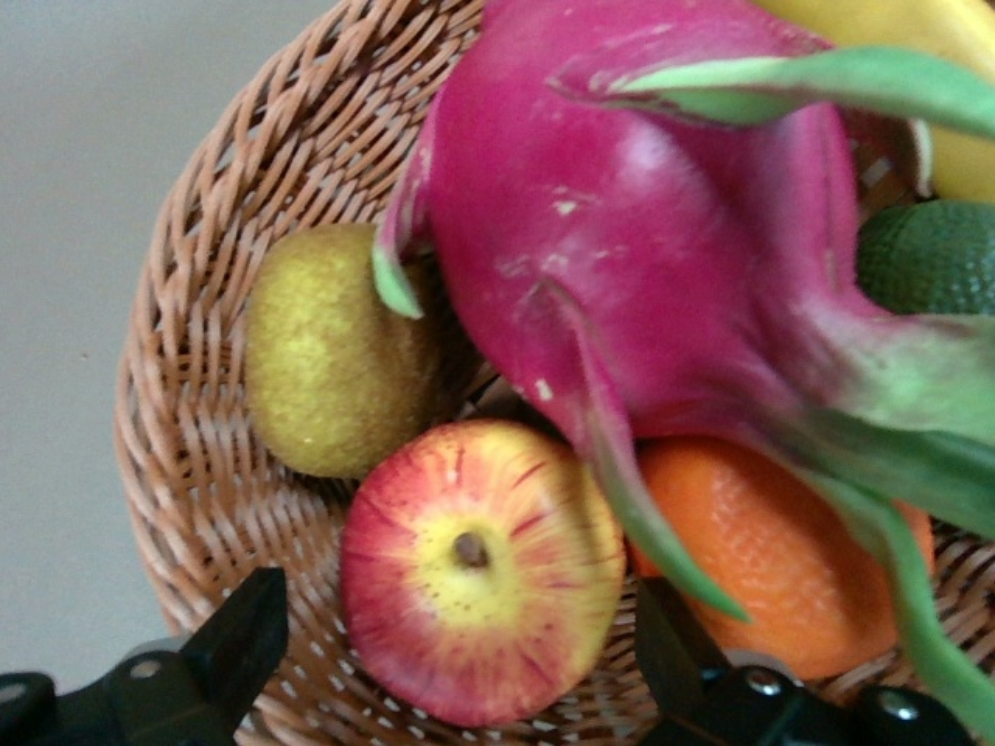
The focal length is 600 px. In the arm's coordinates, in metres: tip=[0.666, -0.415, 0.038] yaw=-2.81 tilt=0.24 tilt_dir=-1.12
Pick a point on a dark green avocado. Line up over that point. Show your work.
Dark green avocado: pixel (933, 257)
Going straight down, the gripper lands at: (464, 607)
Error right in the picture ≈ 0.119 m
Error up in the picture ≈ 0.087 m
Picture right, in the arm's axes = (cos(yaw), sin(yaw)) = (cos(-2.81), sin(-2.81)) = (-0.946, -0.326)
Picture up, in the arm's axes = (-sin(yaw), cos(yaw)) = (0.326, -0.946)
Move = error right × picture right + error up × picture up = 0.119 × (-0.946, -0.326) + 0.087 × (0.326, -0.946) = (-0.084, -0.121) m
New position = tip + move = (0.666, -0.415) + (-0.084, -0.121) = (0.582, -0.536) m
Distance to move = √((-0.084)² + (-0.121)²) = 0.147 m
Lined up before the move (within 0.02 m)? 0.147 ≥ 0.02, so no
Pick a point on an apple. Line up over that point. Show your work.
Apple: pixel (479, 568)
Going straight down, the gripper lands at: (464, 607)
Error right in the picture ≈ 0.006 m
Error up in the picture ≈ 0.014 m
Picture right, in the arm's axes = (cos(yaw), sin(yaw)) = (cos(-2.81), sin(-2.81)) = (-0.946, -0.326)
Picture up, in the arm's axes = (-sin(yaw), cos(yaw)) = (0.326, -0.946)
Move = error right × picture right + error up × picture up = 0.006 × (-0.946, -0.326) + 0.014 × (0.326, -0.946) = (-0.001, -0.015) m
New position = tip + move = (0.666, -0.415) + (-0.001, -0.015) = (0.665, -0.430) m
Distance to move = √((-0.001)² + (-0.015)²) = 0.015 m
Lined up before the move (within 0.02 m)? 0.015 < 0.02, so yes
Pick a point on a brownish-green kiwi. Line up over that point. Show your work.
Brownish-green kiwi: pixel (335, 375)
Going straight down, the gripper lands at: (464, 607)
Error right in the picture ≈ -0.028 m
Error up in the picture ≈ 0.060 m
Picture right, in the arm's axes = (cos(yaw), sin(yaw)) = (cos(-2.81), sin(-2.81)) = (-0.946, -0.326)
Picture up, in the arm's axes = (-sin(yaw), cos(yaw)) = (0.326, -0.946)
Move = error right × picture right + error up × picture up = -0.028 × (-0.946, -0.326) + 0.060 × (0.326, -0.946) = (0.046, -0.048) m
New position = tip + move = (0.666, -0.415) + (0.046, -0.048) = (0.712, -0.463) m
Distance to move = √(0.046² + (-0.048)²) = 0.066 m
Lined up before the move (within 0.02 m)? 0.066 ≥ 0.02, so no
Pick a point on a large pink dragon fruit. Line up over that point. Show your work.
Large pink dragon fruit: pixel (622, 264)
Going straight down, the gripper lands at: (464, 607)
Error right in the picture ≈ 0.036 m
Error up in the picture ≈ 0.074 m
Picture right, in the arm's axes = (cos(yaw), sin(yaw)) = (cos(-2.81), sin(-2.81)) = (-0.946, -0.326)
Picture up, in the arm's axes = (-sin(yaw), cos(yaw)) = (0.326, -0.946)
Move = error right × picture right + error up × picture up = 0.036 × (-0.946, -0.326) + 0.074 × (0.326, -0.946) = (-0.010, -0.082) m
New position = tip + move = (0.666, -0.415) + (-0.010, -0.082) = (0.656, -0.497) m
Distance to move = √((-0.010)² + (-0.082)²) = 0.083 m
Lined up before the move (within 0.02 m)? 0.083 ≥ 0.02, so no
